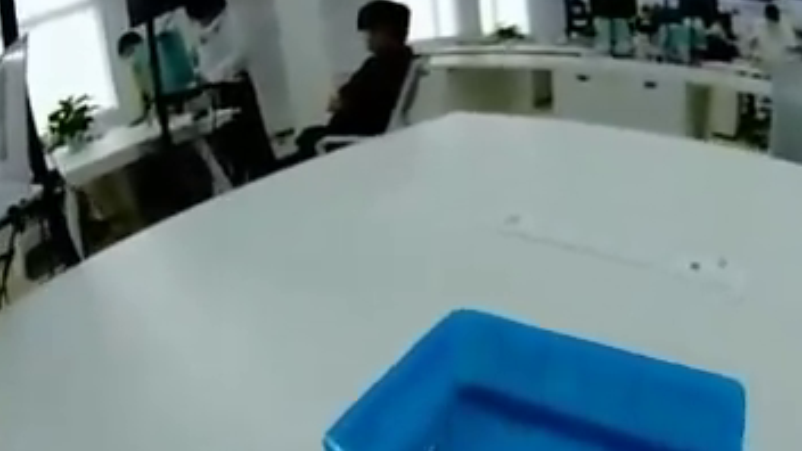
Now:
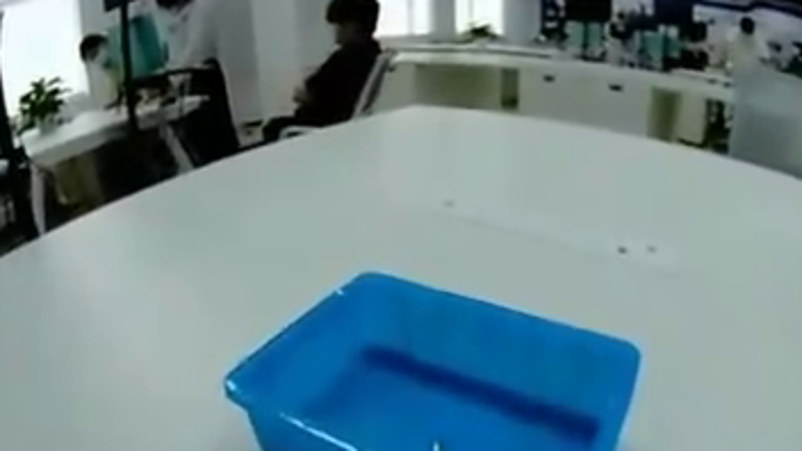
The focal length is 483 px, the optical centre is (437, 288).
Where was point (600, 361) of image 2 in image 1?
[708, 399]
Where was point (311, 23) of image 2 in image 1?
[339, 31]
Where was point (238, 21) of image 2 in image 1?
[265, 32]
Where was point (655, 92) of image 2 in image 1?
[688, 87]
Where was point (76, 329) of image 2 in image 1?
[130, 368]
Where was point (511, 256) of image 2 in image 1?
[587, 277]
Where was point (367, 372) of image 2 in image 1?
[464, 414]
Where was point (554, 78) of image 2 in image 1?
[588, 77]
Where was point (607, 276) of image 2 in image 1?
[684, 296]
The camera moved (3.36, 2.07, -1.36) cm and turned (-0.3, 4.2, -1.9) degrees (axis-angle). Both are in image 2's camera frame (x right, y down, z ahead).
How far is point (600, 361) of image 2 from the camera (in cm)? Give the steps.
Match in image 1: (708, 399)
Lens distortion: too large to triangulate
Depth ~ 22.9 cm
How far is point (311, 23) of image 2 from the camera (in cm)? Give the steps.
Match in image 1: (339, 31)
Lens distortion: too large to triangulate
Depth ~ 334.9 cm
